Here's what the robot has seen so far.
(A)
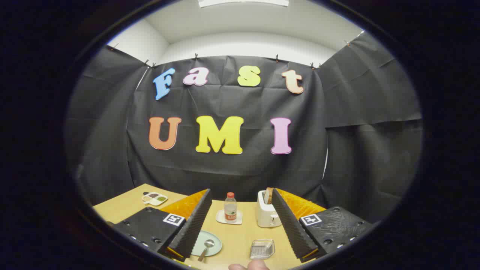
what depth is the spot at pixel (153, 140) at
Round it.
82 centimeters
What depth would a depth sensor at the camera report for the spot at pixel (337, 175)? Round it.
66 centimeters
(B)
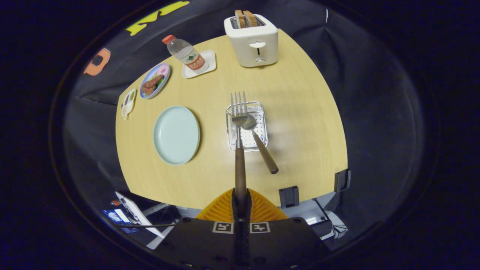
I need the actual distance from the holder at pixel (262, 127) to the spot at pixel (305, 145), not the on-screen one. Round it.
13 centimeters
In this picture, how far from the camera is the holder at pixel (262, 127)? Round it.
30 centimeters
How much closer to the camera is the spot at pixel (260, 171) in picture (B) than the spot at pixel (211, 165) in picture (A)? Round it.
55 centimeters
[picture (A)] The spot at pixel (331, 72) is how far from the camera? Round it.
71 centimeters
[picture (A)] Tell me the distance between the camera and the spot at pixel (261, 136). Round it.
88 centimeters
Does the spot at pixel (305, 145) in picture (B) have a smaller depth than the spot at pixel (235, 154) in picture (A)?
yes
